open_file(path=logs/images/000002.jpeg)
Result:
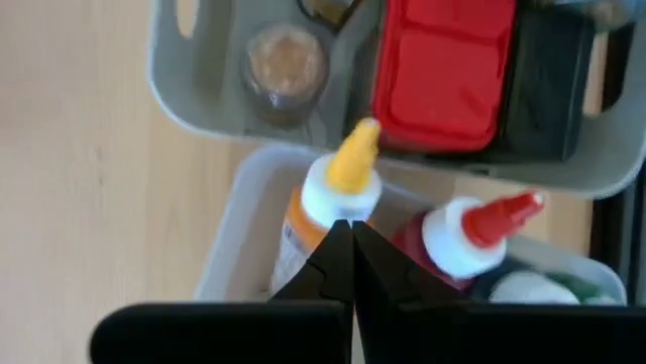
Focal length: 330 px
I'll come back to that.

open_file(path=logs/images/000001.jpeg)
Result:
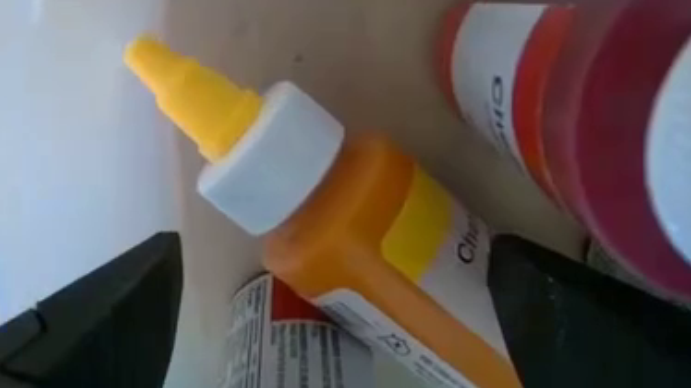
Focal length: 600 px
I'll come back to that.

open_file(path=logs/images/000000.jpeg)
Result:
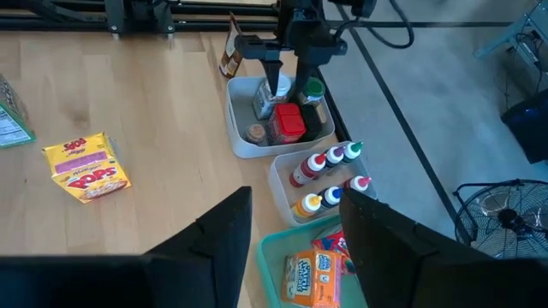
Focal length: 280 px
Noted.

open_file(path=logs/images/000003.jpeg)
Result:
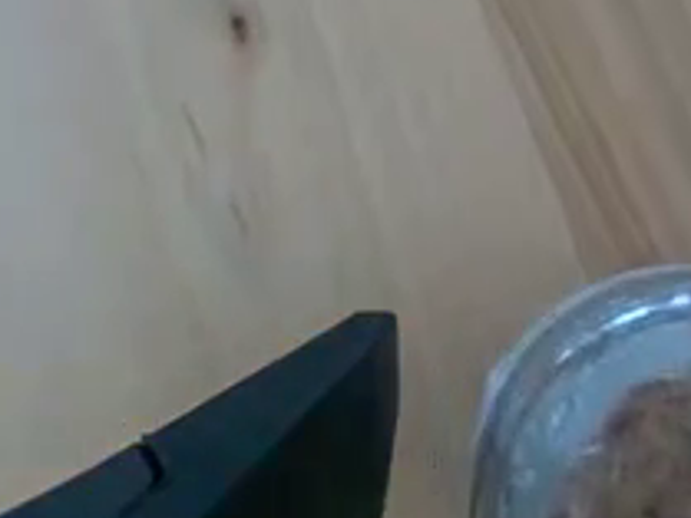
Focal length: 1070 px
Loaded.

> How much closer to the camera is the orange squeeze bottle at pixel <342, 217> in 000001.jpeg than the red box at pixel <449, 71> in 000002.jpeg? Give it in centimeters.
2.4
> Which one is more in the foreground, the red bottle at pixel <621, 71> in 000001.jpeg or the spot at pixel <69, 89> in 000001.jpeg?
red bottle at pixel <621, 71> in 000001.jpeg
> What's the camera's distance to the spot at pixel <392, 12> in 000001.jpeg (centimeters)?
11.8
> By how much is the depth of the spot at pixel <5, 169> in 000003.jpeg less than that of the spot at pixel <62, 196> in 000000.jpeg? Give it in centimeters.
28.0
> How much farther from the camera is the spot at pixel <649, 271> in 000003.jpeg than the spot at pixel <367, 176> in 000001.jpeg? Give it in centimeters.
3.2
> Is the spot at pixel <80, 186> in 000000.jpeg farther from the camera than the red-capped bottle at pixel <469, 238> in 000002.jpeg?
yes
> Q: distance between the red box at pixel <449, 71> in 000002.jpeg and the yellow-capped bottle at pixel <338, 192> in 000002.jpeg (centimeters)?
6.1
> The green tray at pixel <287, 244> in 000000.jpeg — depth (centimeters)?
48.9
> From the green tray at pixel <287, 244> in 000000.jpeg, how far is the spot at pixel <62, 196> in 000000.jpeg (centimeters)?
36.7
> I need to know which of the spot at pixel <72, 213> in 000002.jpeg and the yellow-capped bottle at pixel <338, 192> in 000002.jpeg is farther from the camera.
spot at pixel <72, 213> in 000002.jpeg
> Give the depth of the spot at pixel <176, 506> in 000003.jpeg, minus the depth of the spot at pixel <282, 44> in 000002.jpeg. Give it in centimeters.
-6.8
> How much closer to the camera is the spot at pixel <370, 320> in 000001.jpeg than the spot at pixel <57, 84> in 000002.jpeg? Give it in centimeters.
8.2
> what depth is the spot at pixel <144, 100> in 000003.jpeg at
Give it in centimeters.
13.9
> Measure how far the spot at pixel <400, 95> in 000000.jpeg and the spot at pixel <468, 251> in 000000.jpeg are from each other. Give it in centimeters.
225.0
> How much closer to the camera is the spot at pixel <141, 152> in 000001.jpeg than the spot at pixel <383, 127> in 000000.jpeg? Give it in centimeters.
174.7
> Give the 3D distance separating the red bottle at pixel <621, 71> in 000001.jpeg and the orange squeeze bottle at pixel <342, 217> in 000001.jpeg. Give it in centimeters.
4.9
